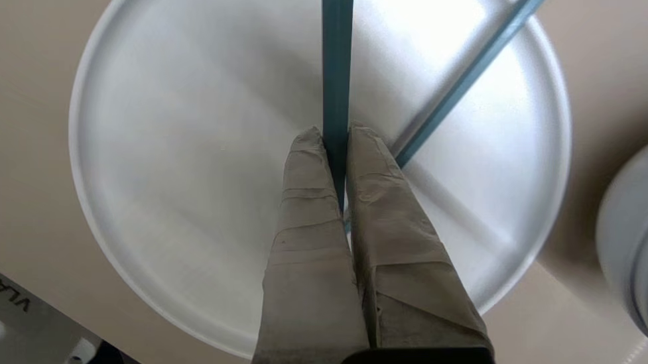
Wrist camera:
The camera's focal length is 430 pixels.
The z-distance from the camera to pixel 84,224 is 24.3cm.
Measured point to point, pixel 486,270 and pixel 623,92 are 11.6cm apart.
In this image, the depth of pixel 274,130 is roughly 21.9cm.
